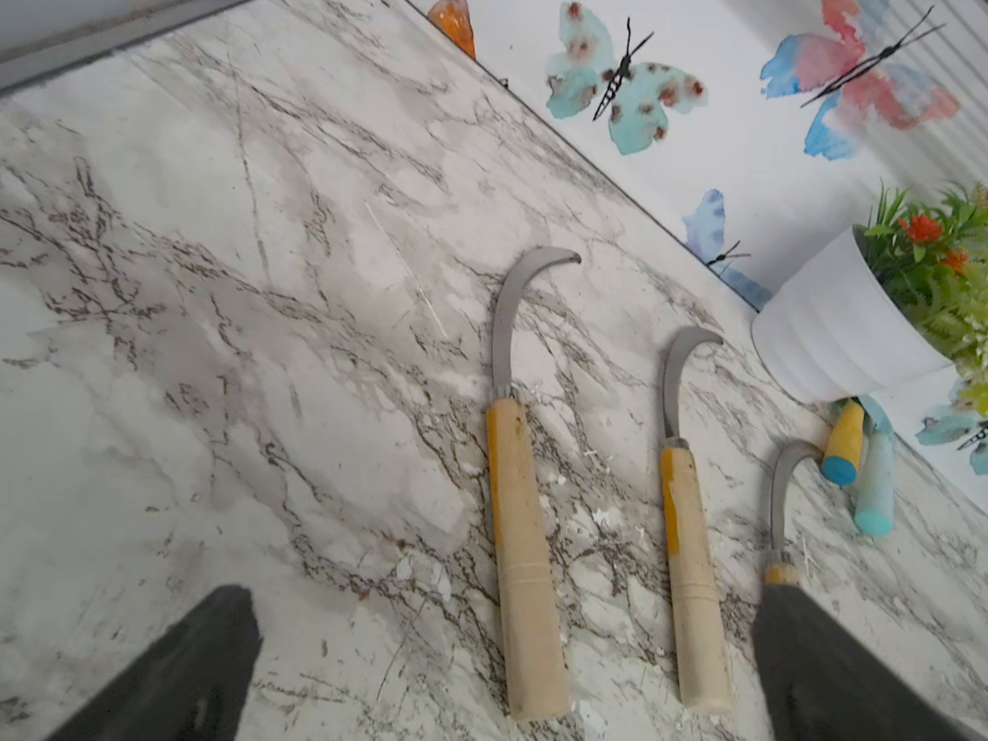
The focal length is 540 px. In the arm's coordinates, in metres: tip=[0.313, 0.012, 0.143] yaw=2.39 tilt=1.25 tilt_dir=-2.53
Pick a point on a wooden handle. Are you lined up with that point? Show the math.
Wooden handle: at (529, 618)
Where the gripper would land if lowered vertically: (279, 703)
Gap right in the image ≈ 0.088 m
Gap up in the image ≈ 0.030 m
Image right, in the arm's axes = (cos(yaw), sin(yaw)) = (cos(2.39), sin(2.39)) = (-0.731, 0.683)
Image up, in the arm's axes = (-sin(yaw), cos(yaw)) = (-0.683, -0.731)
Move = gap right × image right + gap up × image up = 0.088 × (-0.731, 0.683) + 0.030 × (-0.683, -0.731) = (-0.085, 0.038) m
New position = tip + move = (0.313, 0.012) + (-0.085, 0.038) = (0.228, 0.050) m
Distance to move = √((-0.085)² + 0.038²) = 0.093 m
Lined up (within 0.02 m)? 0.093 ≥ 0.02, so no
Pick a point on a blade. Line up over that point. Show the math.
Blade: at (546, 256)
Where the gripper would land if lowered vertically: (279, 703)
Gap right in the image ≈ 0.118 m
Gap up in the image ≈ 0.251 m
Image right, in the arm's axes = (cos(yaw), sin(yaw)) = (cos(2.39), sin(2.39)) = (-0.731, 0.683)
Image up, in the arm's axes = (-sin(yaw), cos(yaw)) = (-0.683, -0.731)
Move = gap right × image right + gap up × image up = 0.118 × (-0.731, 0.683) + 0.251 × (-0.683, -0.731) = (-0.258, -0.103) m
New position = tip + move = (0.313, 0.012) + (-0.258, -0.103) = (0.055, -0.091) m
Distance to move = √((-0.258)² + (-0.103)²) = 0.278 m
Lined up to begin with (within 0.02 m)? 0.278 ≥ 0.02, so no
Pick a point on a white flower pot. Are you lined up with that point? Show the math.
White flower pot: at (836, 343)
Where the gripper would land if lowered vertically: (279, 703)
Gap right in the image ≈ 0.346 m
Gap up in the image ≈ 0.230 m
Image right, in the arm's axes = (cos(yaw), sin(yaw)) = (cos(2.39), sin(2.39)) = (-0.731, 0.683)
Image up, in the arm's axes = (-sin(yaw), cos(yaw)) = (-0.683, -0.731)
Move = gap right × image right + gap up × image up = 0.346 × (-0.731, 0.683) + 0.230 × (-0.683, -0.731) = (-0.410, 0.068) m
New position = tip + move = (0.313, 0.012) + (-0.410, 0.068) = (-0.097, 0.080) m
Distance to move = √((-0.410)² + 0.068²) = 0.416 m
Lined up (within 0.02 m)? 0.416 ≥ 0.02, so no
